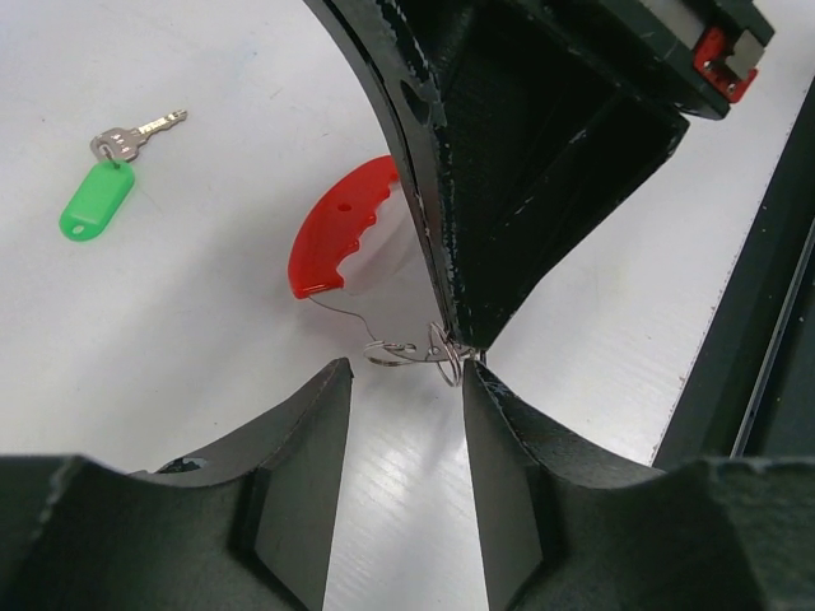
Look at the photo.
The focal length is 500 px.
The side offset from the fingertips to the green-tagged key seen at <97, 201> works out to 155 millimetres to the left.
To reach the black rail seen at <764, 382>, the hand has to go right.
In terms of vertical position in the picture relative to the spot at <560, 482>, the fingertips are further up.
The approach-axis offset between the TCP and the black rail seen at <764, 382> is 43 millimetres.
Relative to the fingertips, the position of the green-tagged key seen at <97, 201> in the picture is higher.
